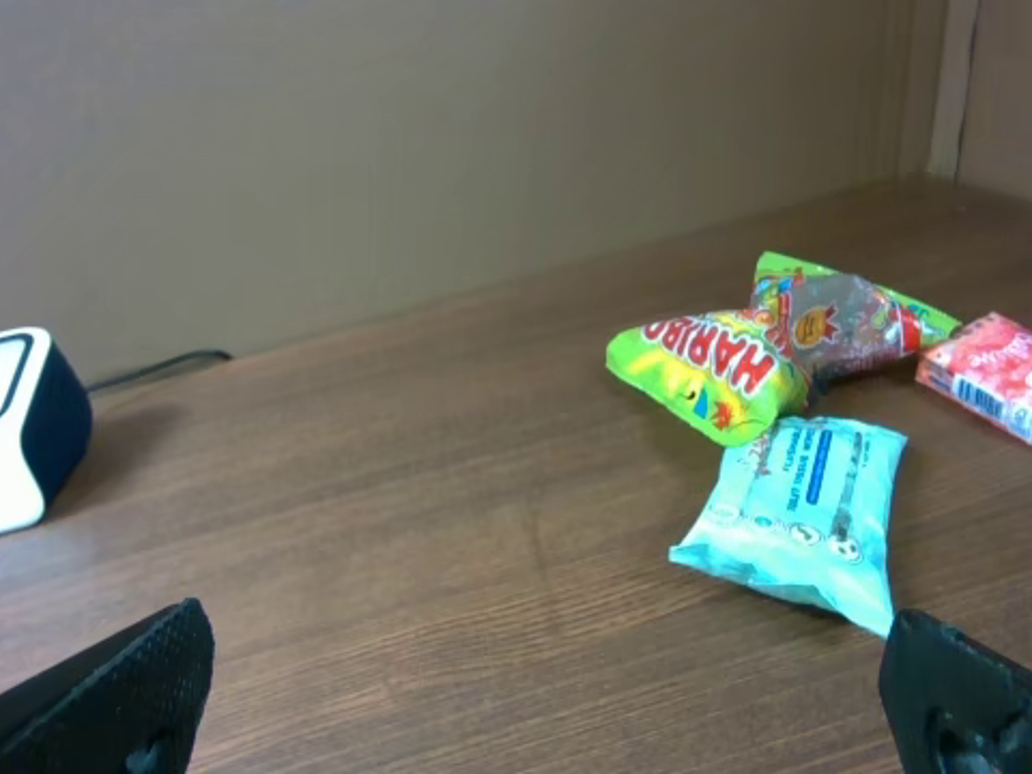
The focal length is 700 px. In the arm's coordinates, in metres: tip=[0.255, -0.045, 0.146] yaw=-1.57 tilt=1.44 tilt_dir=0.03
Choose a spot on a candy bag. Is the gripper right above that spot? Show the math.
Candy bag: pixel (790, 534)
Going straight down, the gripper lands: below the image
Offset right in the image ≈ 0.073 m
Offset up in the image ≈ 0.139 m
Image right, in the arm's axes = (cos(yaw), sin(yaw)) = (cos(-1.57), sin(-1.57)) = (0.001, -1.000)
Image up, in the arm's axes = (-sin(yaw), cos(yaw)) = (1.000, 0.001)
Move = offset right · image right + offset up · image up = 0.073 · (0.001, -1.000) + 0.139 · (1.000, 0.001) = (0.139, -0.073) m
Goal = tip + move = (0.255, -0.045) + (0.139, -0.073) = (0.394, -0.118) m
Length of the move = √(0.139² + (-0.073)²) = 0.157 m
Lined up (within 0.02 m)? 0.157 ≥ 0.02, so no
